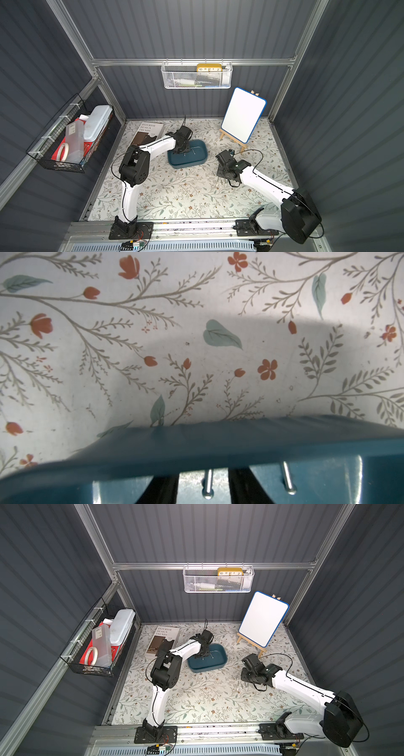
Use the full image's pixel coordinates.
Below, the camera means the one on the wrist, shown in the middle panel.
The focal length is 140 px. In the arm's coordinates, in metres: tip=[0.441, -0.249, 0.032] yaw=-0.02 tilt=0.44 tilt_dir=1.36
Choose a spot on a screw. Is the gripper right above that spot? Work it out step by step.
Screw: pixel (208, 484)
Going straight down, the gripper lands at: (199, 446)
Offset right in the image ≈ 0.007 m
Offset up in the image ≈ -0.029 m
Image right, in the arm's axes = (cos(yaw), sin(yaw)) = (cos(-0.02), sin(-0.02)) = (1.000, -0.020)
Image up, in the arm's axes = (-sin(yaw), cos(yaw)) = (0.020, 1.000)
Move = offset right × image right + offset up × image up = 0.007 × (1.000, -0.020) + (-0.029) × (0.020, 1.000) = (0.006, -0.029) m
New position = tip + move = (0.441, -0.249) + (0.006, -0.029) = (0.447, -0.278) m
Length of the move = √(0.006² + (-0.029)²) = 0.030 m
Lined up (within 0.02 m)? 0.030 ≥ 0.02, so no
